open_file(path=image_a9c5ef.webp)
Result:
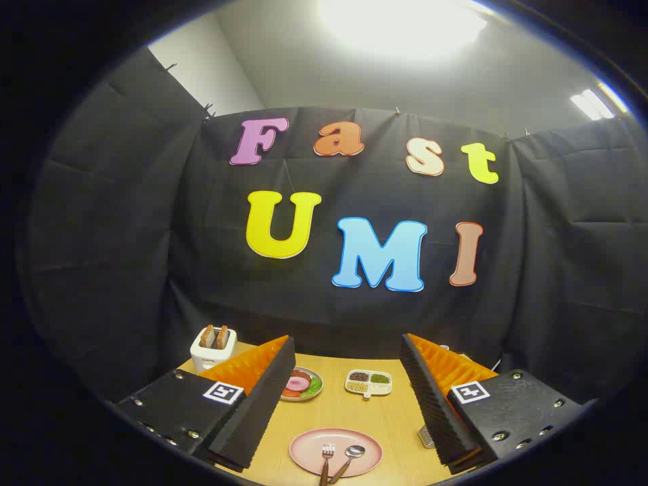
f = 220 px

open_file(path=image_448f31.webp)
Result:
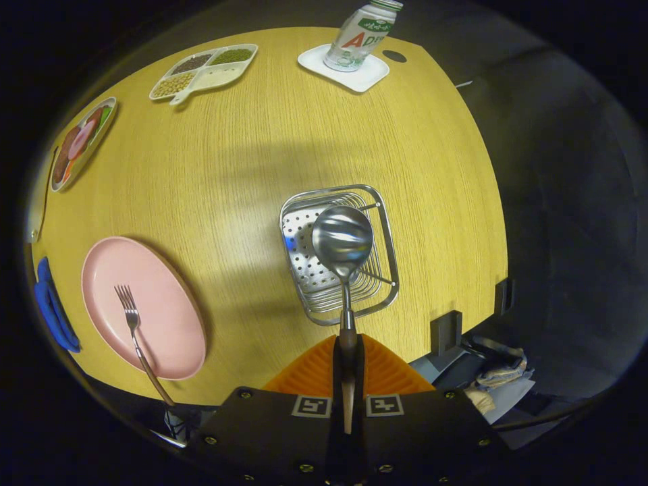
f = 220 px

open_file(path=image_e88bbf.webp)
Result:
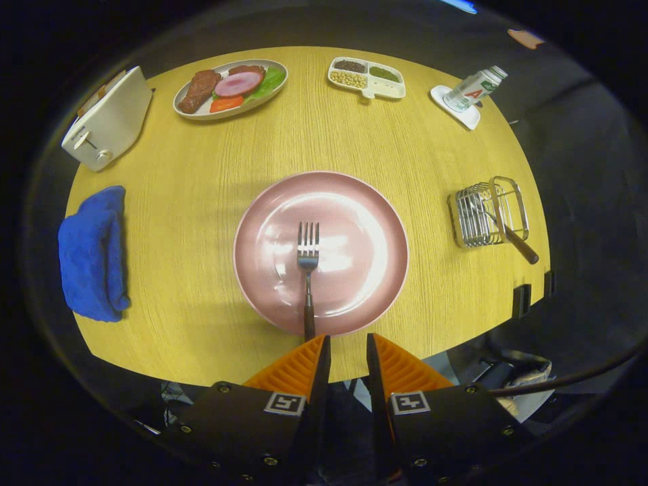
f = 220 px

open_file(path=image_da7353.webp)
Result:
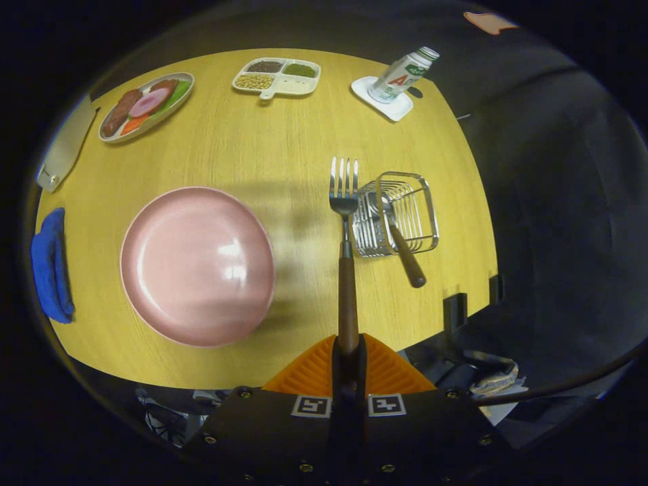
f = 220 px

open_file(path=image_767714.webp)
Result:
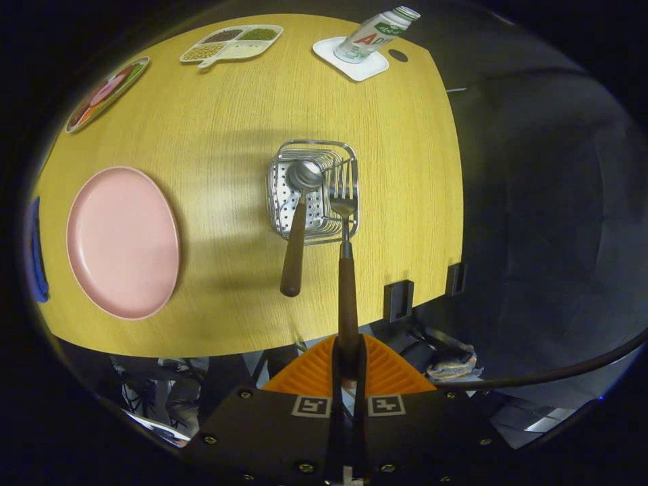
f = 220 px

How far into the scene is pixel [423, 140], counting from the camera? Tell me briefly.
Depth: 35.3 cm.
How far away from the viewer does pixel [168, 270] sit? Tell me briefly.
It's 22.5 cm away.
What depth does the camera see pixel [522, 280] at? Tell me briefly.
Maybe 49.8 cm.
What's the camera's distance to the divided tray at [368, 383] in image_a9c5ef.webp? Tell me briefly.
The depth is 59.5 cm.
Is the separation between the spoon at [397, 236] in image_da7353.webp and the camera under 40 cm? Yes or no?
Yes
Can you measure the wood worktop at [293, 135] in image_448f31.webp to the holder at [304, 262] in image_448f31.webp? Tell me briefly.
I get 17.9 cm.
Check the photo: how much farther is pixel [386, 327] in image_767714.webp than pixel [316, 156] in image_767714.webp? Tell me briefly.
Looks like 118.8 cm.
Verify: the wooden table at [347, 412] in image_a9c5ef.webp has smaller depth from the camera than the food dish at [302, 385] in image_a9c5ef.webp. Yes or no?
Yes
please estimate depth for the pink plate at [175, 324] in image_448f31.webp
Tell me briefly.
Estimated at 20.5 cm.
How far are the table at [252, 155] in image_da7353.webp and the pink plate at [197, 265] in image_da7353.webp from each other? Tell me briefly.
Looks like 18.9 cm.
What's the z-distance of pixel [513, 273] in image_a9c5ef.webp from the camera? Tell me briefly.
Maybe 76.0 cm.
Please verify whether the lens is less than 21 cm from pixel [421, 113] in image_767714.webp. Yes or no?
No
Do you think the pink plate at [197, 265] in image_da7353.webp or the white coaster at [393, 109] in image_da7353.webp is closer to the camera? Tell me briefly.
It looks like the pink plate is nearer.
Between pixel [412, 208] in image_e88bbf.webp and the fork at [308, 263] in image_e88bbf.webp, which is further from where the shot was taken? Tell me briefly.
Pixel [412, 208] in image_e88bbf.webp is further.
